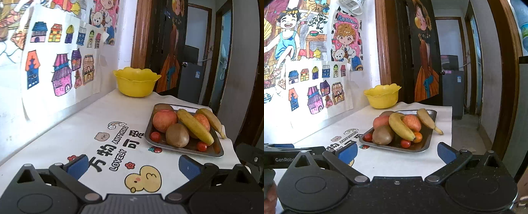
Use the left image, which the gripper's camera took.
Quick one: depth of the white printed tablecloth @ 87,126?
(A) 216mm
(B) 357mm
(B)
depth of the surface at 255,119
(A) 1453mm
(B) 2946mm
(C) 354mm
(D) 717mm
(D)
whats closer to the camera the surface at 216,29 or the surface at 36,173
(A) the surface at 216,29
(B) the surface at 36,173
(B)
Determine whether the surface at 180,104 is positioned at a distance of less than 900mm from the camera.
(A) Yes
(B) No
(A)
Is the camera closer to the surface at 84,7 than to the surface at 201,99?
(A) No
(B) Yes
(B)
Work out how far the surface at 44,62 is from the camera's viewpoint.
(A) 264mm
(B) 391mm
(A)
